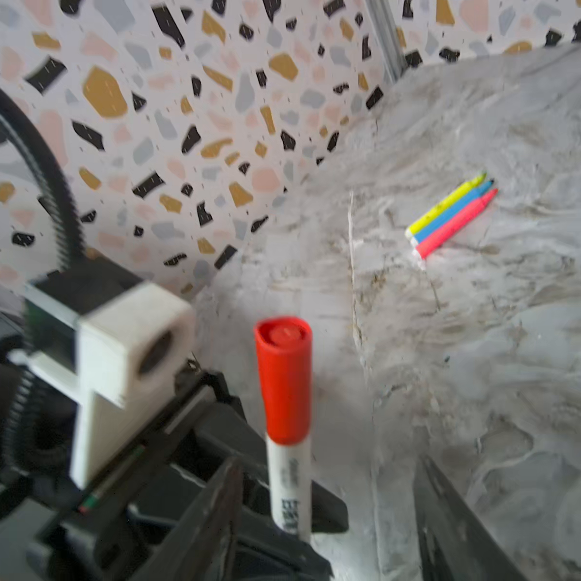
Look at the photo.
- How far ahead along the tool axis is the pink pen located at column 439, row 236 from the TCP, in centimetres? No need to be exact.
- About 30 cm.
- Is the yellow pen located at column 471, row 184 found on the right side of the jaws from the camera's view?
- Yes.
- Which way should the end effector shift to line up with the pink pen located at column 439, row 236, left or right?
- Right.
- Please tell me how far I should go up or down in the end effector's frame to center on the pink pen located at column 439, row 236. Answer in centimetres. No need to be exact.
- Down by 4 cm.
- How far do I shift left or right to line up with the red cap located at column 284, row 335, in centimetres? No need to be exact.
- Left by 1 cm.
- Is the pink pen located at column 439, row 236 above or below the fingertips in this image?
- Above.
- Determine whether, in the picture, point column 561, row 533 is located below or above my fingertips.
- Below.
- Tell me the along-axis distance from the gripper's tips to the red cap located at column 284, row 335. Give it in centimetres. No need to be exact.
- About 2 cm.
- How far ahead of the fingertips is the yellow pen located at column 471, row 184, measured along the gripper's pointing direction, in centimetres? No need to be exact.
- About 36 cm.
